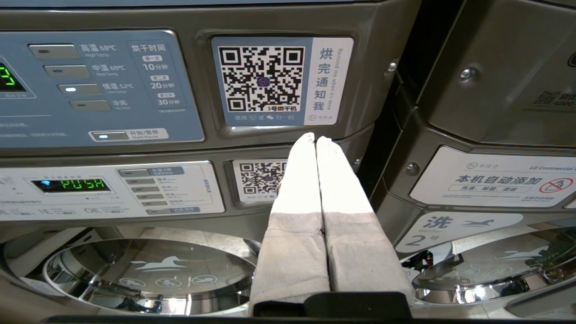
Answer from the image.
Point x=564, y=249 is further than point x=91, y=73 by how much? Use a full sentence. Depth-wise, point x=564, y=249 exceeds point x=91, y=73 by 14.6 inches.
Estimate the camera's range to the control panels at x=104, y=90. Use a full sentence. Measured from the camera, the control panels at x=104, y=90 are 8.6 inches away.
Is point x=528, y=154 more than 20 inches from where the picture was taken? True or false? false
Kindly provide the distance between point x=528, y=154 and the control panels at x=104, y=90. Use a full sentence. The real-world distance between point x=528, y=154 and the control panels at x=104, y=90 is approximately 15.7 inches.
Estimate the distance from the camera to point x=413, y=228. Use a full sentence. As far as I can tell, point x=413, y=228 is 17.3 inches from the camera.
